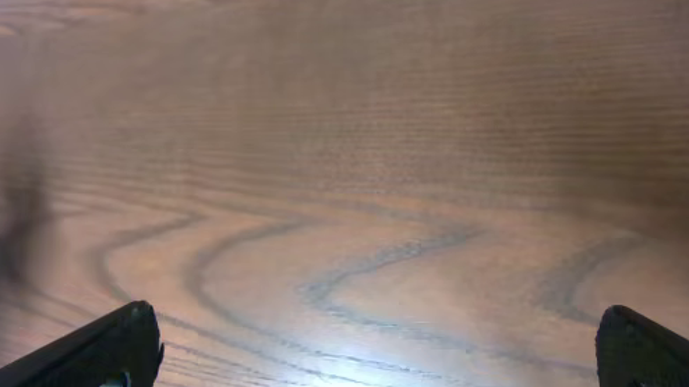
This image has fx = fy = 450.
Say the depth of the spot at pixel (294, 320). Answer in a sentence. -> The camera sees the spot at pixel (294, 320) at a depth of 28.6 centimetres.
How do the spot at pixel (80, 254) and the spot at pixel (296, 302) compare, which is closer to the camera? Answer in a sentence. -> Of the spot at pixel (80, 254) and the spot at pixel (296, 302), the shallower in depth is the spot at pixel (296, 302).
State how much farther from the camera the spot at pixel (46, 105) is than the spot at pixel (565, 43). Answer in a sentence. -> The depth of the spot at pixel (46, 105) exceeds that of the spot at pixel (565, 43) by 17.4 centimetres.
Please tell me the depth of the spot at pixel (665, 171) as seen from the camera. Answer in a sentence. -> The camera sees the spot at pixel (665, 171) at a depth of 22.2 centimetres.
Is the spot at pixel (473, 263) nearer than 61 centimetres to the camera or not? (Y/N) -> Y.
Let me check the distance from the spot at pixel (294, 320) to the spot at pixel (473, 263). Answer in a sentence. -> The direct distance between the spot at pixel (294, 320) and the spot at pixel (473, 263) works out to 11.5 centimetres.
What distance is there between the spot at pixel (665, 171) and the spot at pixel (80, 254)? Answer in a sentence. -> The real-world distance between the spot at pixel (665, 171) and the spot at pixel (80, 254) is approximately 40.7 centimetres.
